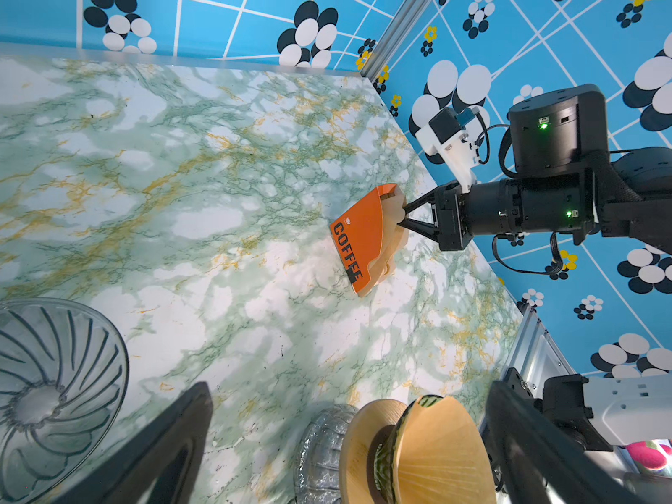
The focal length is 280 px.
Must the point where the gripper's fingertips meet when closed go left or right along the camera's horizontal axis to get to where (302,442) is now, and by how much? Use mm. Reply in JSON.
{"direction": "left", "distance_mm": 38}

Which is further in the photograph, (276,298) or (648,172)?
(276,298)

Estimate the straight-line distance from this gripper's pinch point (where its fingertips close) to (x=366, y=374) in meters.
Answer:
0.32

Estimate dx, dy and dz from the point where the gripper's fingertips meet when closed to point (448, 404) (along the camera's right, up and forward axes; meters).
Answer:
(0.087, -0.068, 0.131)

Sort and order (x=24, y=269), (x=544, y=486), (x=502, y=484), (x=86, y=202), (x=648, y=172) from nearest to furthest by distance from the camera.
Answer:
1. (x=544, y=486)
2. (x=648, y=172)
3. (x=24, y=269)
4. (x=86, y=202)
5. (x=502, y=484)

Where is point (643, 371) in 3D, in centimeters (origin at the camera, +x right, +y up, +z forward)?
(66.7, -24.4, 59.9)

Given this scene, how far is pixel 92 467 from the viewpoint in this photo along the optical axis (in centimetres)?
24.7

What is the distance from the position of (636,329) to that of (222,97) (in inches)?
36.17

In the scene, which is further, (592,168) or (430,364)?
(430,364)

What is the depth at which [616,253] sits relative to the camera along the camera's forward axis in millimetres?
558

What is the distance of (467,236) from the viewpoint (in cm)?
31.1

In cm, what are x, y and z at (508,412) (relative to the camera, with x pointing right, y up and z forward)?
(5.1, -4.4, 8.5)

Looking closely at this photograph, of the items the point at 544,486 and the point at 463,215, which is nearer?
the point at 544,486

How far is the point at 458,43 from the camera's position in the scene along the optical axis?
0.61 metres

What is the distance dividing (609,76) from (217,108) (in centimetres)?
68.9

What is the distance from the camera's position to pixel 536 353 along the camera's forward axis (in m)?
0.64

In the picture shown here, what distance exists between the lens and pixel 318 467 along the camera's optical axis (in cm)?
28.7

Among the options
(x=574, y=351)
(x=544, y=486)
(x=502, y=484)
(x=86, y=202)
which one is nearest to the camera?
(x=544, y=486)

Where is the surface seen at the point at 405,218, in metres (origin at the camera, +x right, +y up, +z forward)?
(0.096, 0.044, 0.378)

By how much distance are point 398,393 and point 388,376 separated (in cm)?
2.6

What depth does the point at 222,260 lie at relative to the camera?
35.4 cm

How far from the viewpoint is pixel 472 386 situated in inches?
19.49

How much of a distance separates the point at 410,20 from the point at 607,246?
0.65 m

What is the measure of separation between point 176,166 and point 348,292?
11.29 inches

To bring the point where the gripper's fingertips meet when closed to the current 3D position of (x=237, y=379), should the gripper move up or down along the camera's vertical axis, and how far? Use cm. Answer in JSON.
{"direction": "down", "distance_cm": 8.2}

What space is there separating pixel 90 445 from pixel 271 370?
0.17 meters

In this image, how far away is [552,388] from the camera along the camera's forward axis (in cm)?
43.3
